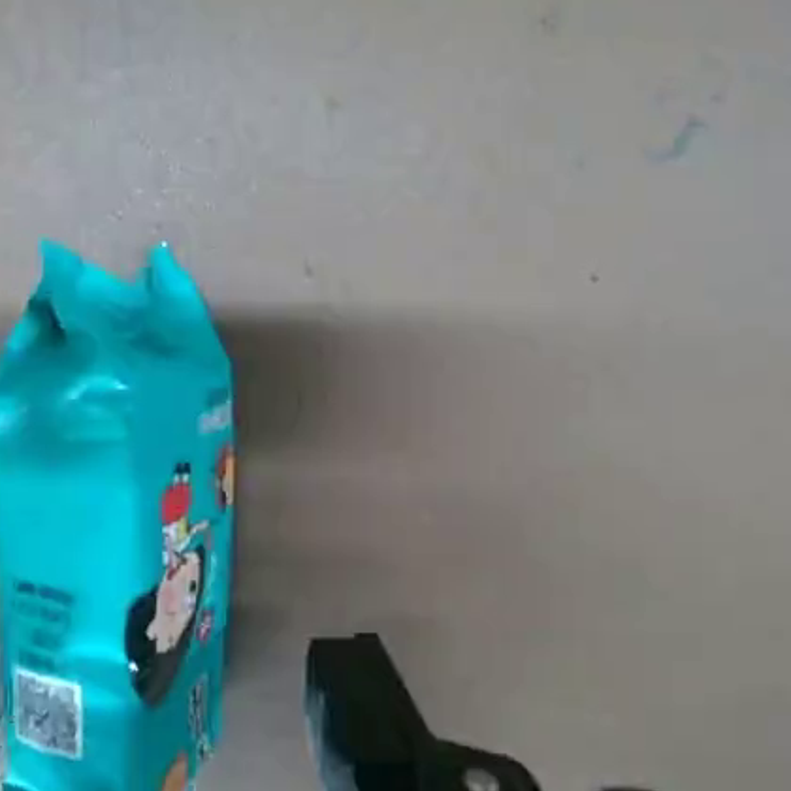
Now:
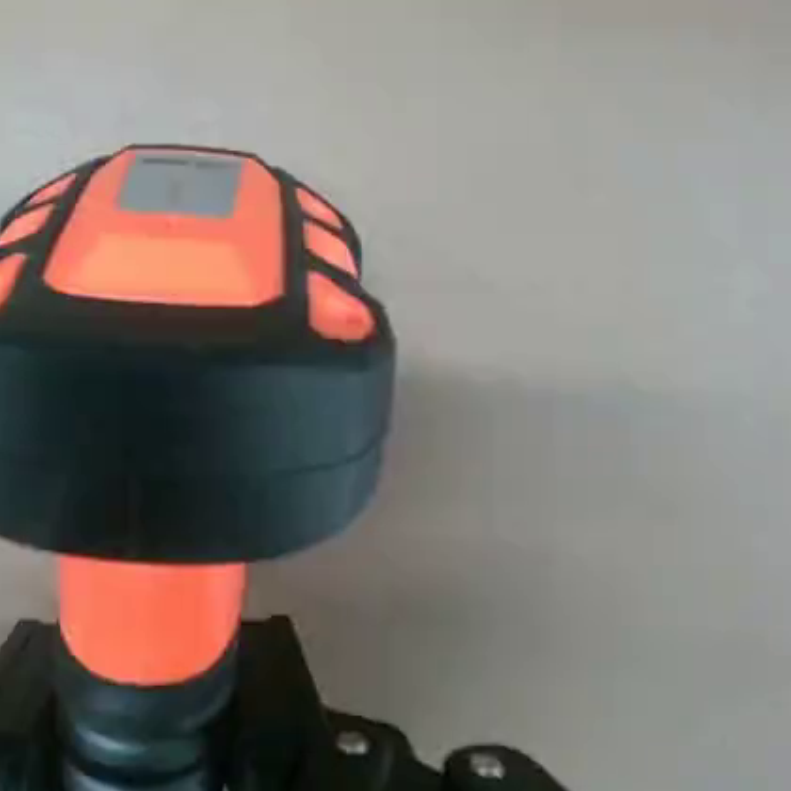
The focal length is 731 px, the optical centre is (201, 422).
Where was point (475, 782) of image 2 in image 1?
on the gripper
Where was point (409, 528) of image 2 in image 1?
out of view
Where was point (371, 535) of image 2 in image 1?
out of view
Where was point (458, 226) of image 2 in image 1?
out of view
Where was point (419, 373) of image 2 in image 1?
out of view
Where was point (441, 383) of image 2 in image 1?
out of view
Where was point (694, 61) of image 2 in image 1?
out of view
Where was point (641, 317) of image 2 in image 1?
out of view
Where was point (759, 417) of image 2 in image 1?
out of view
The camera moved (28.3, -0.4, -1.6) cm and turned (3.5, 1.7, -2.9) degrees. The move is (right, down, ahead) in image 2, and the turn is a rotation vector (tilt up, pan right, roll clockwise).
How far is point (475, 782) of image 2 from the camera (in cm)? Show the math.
In image 1: it moves with the camera, so can't triangulate
Depth: about 9.0 cm
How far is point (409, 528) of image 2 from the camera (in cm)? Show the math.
In image 1: out of view, so can't triangulate
Depth: about 18.6 cm
